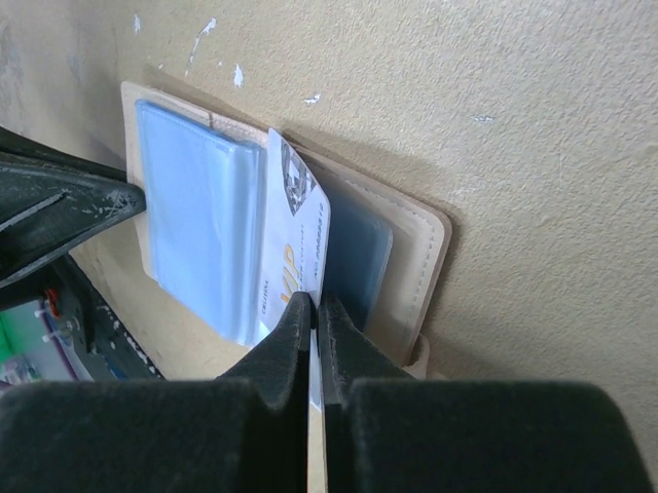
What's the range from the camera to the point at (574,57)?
It's 3.5 in away.
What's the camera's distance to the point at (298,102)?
Roughly 5.6 in.
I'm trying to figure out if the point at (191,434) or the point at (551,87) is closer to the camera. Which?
Should be the point at (191,434).
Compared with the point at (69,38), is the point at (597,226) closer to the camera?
Yes.
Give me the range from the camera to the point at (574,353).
It's 4.2 in away.
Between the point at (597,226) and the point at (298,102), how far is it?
Roughly 3.6 in in a straight line.
